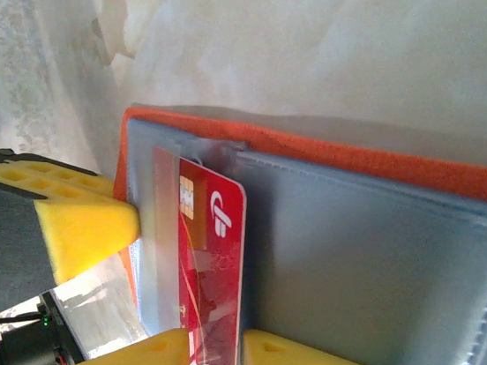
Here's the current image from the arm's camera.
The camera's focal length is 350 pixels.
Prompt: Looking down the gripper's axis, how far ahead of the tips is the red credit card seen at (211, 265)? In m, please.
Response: approx. 0.008 m

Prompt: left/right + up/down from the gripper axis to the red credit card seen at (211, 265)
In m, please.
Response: 0.002 m left / 0.021 m up

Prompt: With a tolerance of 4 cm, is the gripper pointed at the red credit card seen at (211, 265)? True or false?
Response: true

